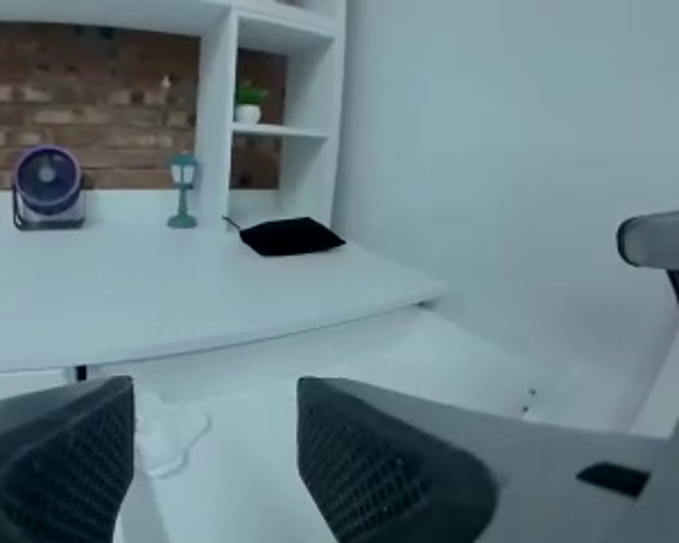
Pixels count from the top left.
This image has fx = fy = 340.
How far into the scene is pixel 250,195, counting from the camera? No need to be exact. -> 96 cm.
what's the real distance pixel 510,130 to pixel 288,412
No need to be exact. -> 68 cm.
Quick one: depth of pixel 356,292? No need to be exact. -> 58 cm.
How much distance lies between pixel 250,195 and pixel 234,378, point to point? No need to be exact. -> 64 cm.
